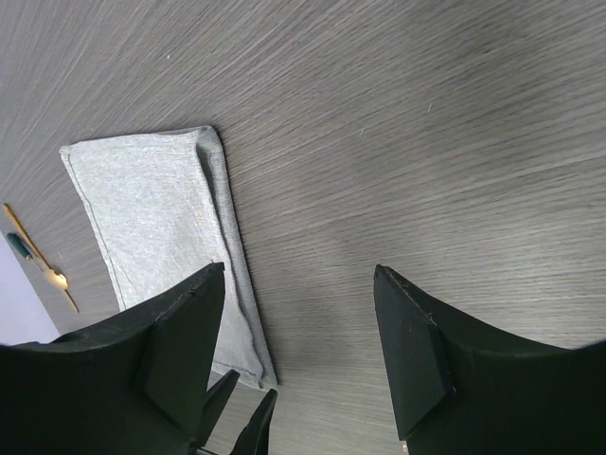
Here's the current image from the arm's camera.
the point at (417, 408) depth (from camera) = 9.2 centimetres.
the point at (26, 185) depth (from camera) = 54.1 centimetres.
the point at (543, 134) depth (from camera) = 15.9 centimetres.
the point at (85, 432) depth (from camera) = 6.1 centimetres.
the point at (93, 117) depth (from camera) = 36.3 centimetres.
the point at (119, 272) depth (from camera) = 46.0 centimetres.
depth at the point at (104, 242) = 45.4 centimetres.
